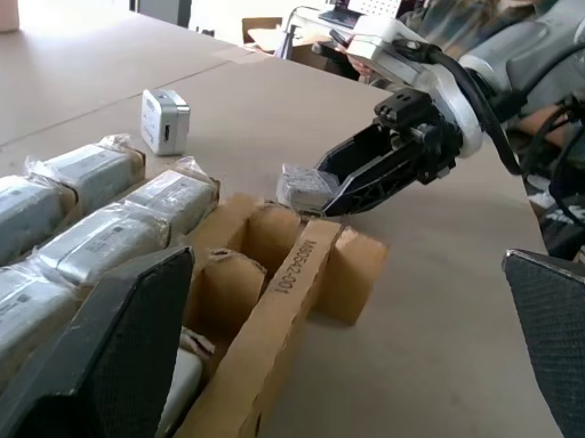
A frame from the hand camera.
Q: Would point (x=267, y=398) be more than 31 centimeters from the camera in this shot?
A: Nope
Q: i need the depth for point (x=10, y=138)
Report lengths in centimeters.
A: I'd say 30.6 centimeters.
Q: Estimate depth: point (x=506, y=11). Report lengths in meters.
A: About 0.972 meters from the camera.
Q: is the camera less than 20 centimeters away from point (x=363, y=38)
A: Nope
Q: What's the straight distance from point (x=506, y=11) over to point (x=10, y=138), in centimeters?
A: Roughly 101.4 centimeters in a straight line.
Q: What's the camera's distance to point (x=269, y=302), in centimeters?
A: Looks like 17.4 centimeters.
